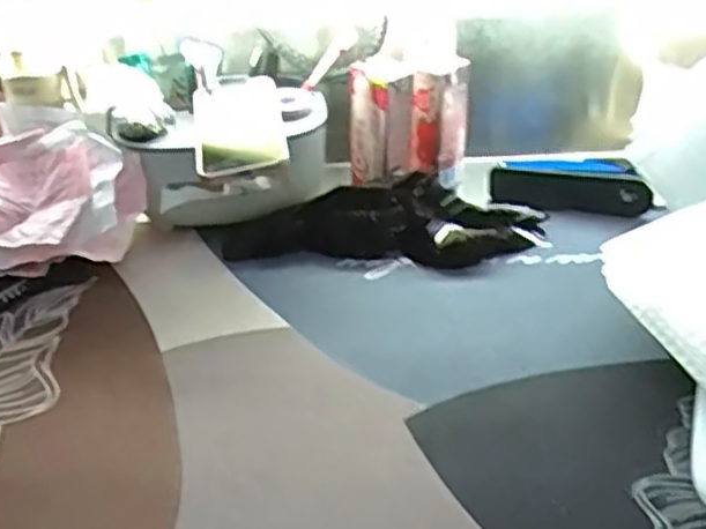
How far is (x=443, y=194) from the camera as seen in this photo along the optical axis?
0.79 metres

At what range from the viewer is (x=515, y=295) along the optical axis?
0.72m

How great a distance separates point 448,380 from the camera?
64.6 centimetres

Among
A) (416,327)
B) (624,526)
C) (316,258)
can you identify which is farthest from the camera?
(316,258)

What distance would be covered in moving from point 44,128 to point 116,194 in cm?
14.0

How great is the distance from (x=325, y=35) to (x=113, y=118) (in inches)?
11.09

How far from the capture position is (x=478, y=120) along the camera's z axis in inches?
39.90

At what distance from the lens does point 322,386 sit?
2.013 feet

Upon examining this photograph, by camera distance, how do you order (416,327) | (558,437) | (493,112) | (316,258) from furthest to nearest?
(493,112)
(316,258)
(416,327)
(558,437)

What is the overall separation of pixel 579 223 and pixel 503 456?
0.33 m

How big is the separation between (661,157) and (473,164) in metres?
0.20

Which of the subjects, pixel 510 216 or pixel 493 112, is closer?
pixel 510 216

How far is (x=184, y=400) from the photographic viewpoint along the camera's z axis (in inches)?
23.98

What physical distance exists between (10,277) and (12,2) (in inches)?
13.76

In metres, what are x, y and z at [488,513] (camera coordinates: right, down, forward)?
(0.086, 0.158, 0.527)

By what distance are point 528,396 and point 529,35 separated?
0.46 meters

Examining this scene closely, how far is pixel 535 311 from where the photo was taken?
2.318 feet

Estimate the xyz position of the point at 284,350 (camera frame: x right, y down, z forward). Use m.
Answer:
(-0.055, 0.069, 0.658)

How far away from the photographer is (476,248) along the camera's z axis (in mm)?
778

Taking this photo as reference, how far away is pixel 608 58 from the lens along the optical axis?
928mm

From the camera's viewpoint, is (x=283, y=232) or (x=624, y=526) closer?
(x=624, y=526)

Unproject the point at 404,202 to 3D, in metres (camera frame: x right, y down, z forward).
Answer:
(0.050, -0.060, 0.797)

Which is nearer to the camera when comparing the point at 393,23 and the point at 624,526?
the point at 624,526
